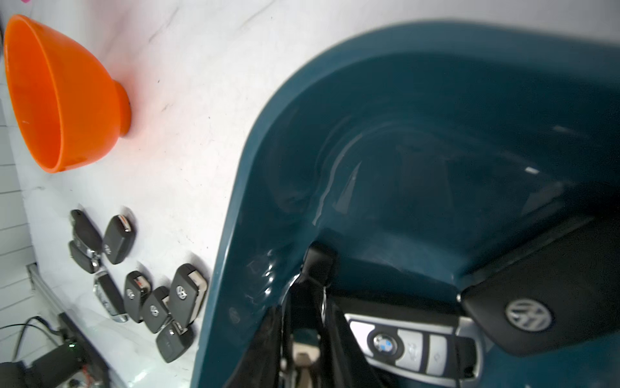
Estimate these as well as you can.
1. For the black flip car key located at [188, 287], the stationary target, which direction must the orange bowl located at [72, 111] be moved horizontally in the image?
Right
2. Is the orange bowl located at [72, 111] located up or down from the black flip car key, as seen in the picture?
Up
